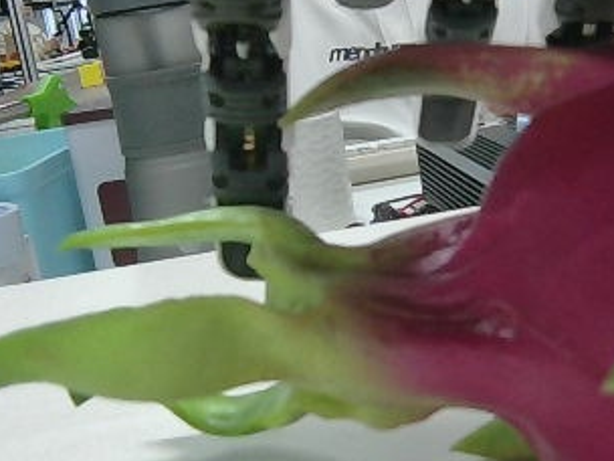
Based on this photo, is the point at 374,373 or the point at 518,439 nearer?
the point at 374,373

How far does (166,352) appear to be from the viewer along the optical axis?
158 mm

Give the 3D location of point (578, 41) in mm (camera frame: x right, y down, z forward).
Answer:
(45, -32, 153)

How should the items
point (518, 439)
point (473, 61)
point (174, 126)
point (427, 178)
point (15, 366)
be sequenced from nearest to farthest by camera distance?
point (473, 61) → point (15, 366) → point (518, 439) → point (174, 126) → point (427, 178)

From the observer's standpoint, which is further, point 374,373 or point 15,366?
point 15,366

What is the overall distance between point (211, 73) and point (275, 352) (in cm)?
4.6

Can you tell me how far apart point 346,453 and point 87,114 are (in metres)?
0.489

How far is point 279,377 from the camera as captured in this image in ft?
0.502

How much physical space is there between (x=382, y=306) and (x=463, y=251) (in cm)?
1.6

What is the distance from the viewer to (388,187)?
0.852 meters

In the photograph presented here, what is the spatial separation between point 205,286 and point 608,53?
274mm

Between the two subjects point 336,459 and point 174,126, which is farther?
point 174,126

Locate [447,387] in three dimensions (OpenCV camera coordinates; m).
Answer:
(0.021, 0.023, 0.139)

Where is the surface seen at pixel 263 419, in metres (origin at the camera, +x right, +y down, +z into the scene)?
(-0.010, 0.044, 0.223)

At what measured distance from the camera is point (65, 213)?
0.681m

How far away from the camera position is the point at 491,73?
0.130 meters

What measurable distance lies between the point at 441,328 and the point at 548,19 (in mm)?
69

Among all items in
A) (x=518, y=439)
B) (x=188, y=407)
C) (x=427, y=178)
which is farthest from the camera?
(x=427, y=178)

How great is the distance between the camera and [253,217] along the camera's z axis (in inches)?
6.42

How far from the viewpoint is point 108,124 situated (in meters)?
0.657

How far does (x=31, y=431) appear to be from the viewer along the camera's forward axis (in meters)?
0.274

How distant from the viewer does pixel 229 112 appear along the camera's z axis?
0.506 ft

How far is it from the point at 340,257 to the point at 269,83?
3.1 cm
